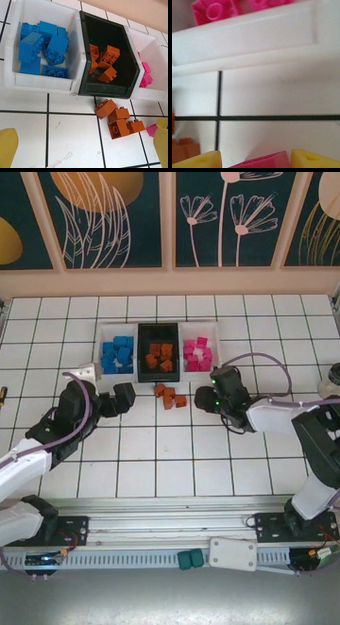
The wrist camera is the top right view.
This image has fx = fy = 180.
| the spot at (211, 114) depth | 5.5 in. |
| the spot at (249, 78) range from camera | 5.3 in. |
| distance from camera to the spot at (249, 58) | 4.0 in. |
| the spot at (189, 72) observed depth | 4.6 in. |
| distance to the spot at (181, 4) minus distance to the spot at (238, 64) | 1.3 in. |
| spatial distance the spot at (249, 78) to the spot at (249, 58) | 1.4 in. |
